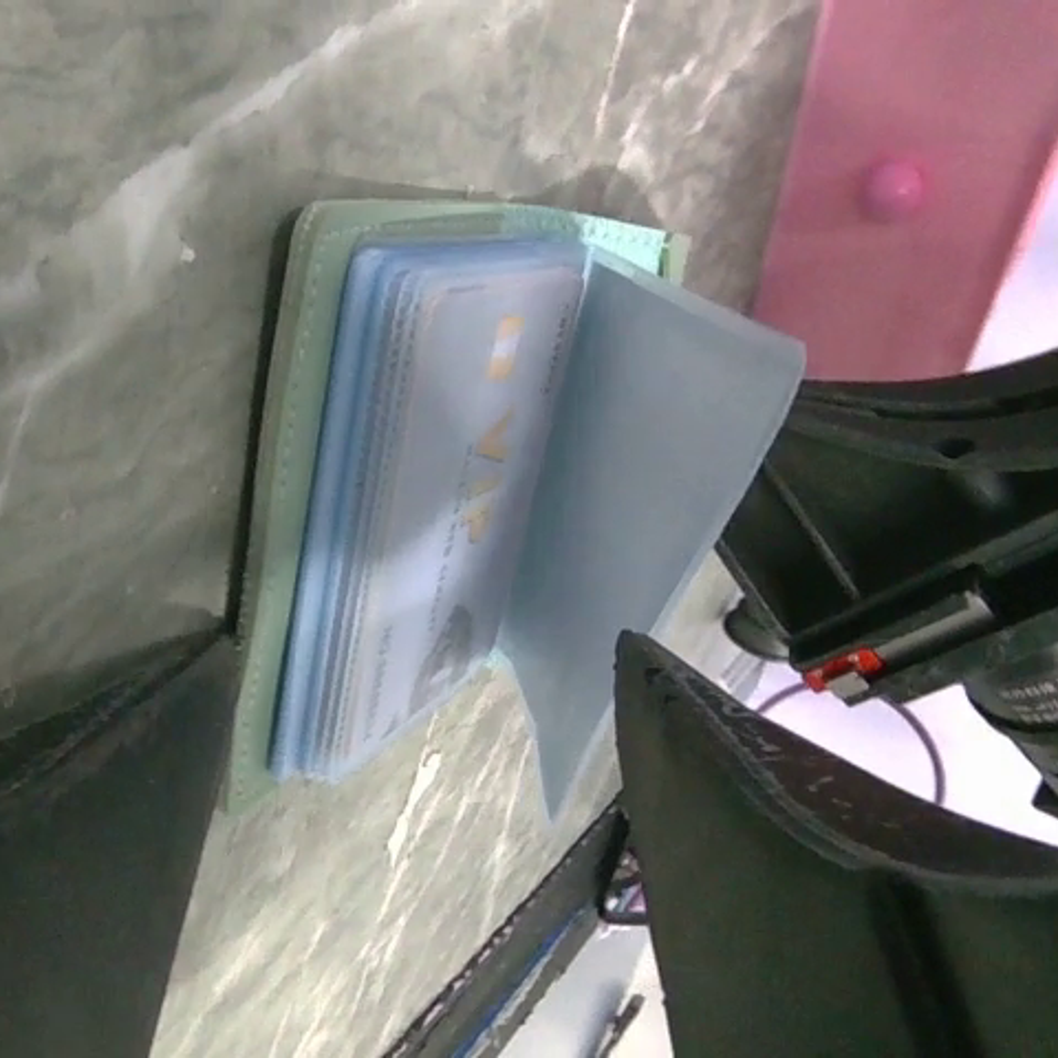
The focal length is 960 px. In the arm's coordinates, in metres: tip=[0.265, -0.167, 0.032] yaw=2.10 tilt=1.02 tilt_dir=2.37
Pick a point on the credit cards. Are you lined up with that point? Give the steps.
Credit cards: at (457, 497)
Where the gripper would land if lowered straight down: (345, 614)
Error right in the picture ≈ 0.027 m
Error up in the picture ≈ 0.010 m
Picture right, in the arm's axes = (cos(yaw), sin(yaw)) = (cos(2.10), sin(2.10)) = (-0.505, 0.863)
Picture up, in the arm's axes = (-sin(yaw), cos(yaw)) = (-0.863, -0.505)
Move = error right × picture right + error up × picture up = 0.027 × (-0.505, 0.863) + 0.010 × (-0.863, -0.505) = (-0.022, 0.018) m
New position = tip + move = (0.265, -0.167) + (-0.022, 0.018) = (0.243, -0.149) m
Length of the move = √((-0.022)² + 0.018²) = 0.028 m
Lined up (within 0.02 m)? 0.028 ≥ 0.02, so no
